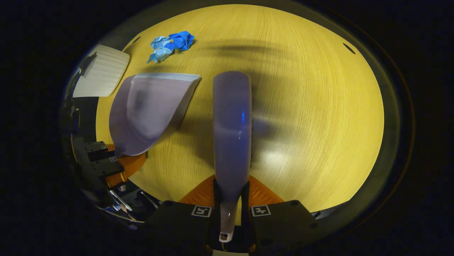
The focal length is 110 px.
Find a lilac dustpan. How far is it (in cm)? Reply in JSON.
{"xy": [232, 98], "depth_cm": 9.1}
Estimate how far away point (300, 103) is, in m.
0.135
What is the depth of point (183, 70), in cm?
16.2
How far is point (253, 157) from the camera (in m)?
0.158
